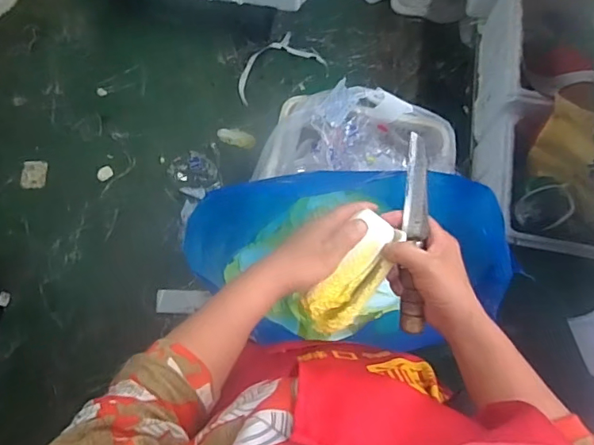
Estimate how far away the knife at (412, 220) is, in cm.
50.0
